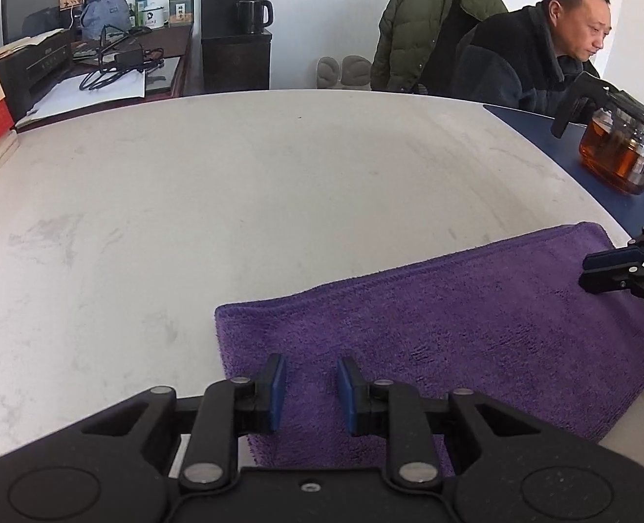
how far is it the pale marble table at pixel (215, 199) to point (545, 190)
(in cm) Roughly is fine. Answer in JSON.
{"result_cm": 34}
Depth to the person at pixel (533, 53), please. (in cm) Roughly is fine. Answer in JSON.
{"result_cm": 71}
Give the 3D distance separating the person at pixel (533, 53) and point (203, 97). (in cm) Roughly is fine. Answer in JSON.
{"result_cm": 82}
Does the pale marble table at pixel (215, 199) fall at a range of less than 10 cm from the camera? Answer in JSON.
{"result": false}
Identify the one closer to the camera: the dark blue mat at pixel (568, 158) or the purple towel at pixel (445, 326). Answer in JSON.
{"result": "purple towel"}
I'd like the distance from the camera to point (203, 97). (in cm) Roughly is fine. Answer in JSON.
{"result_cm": 44}
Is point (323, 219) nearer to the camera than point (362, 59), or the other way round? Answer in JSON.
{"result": "point (323, 219)"}
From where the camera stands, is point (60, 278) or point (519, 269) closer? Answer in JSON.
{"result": "point (60, 278)"}
